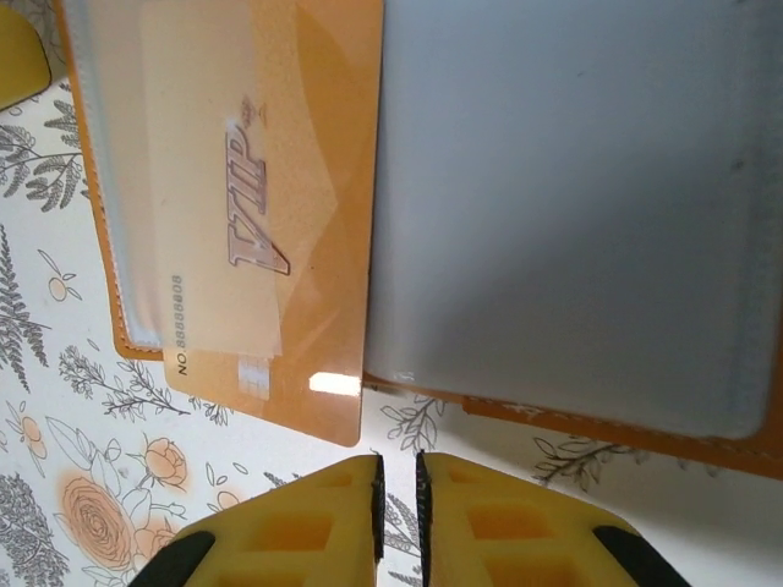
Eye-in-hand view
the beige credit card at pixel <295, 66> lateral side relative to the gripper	left
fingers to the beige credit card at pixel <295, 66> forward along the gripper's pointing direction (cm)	2.7
